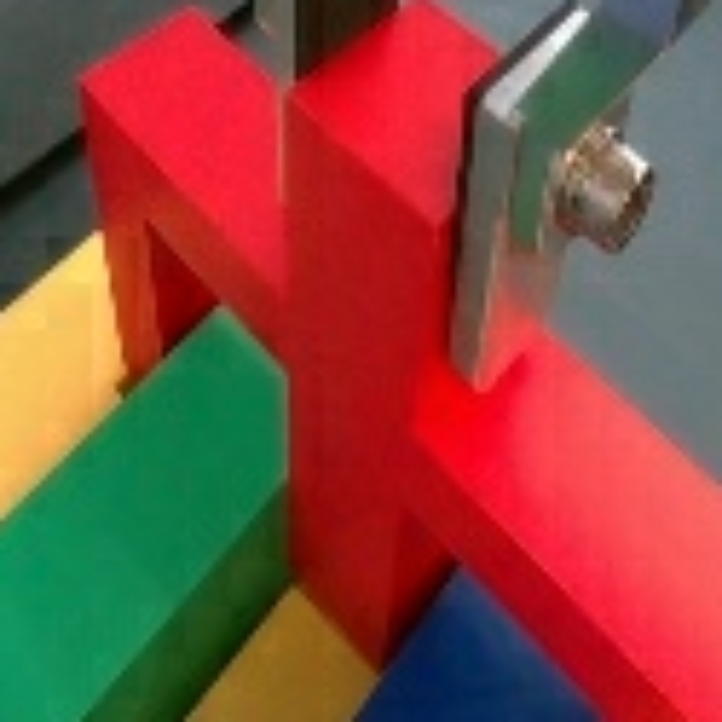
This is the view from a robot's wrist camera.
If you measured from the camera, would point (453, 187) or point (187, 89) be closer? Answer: The closer one is point (453, 187).
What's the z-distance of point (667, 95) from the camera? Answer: Approximately 402 millimeters.
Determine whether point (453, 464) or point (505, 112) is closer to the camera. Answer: Point (505, 112) is the nearer one.
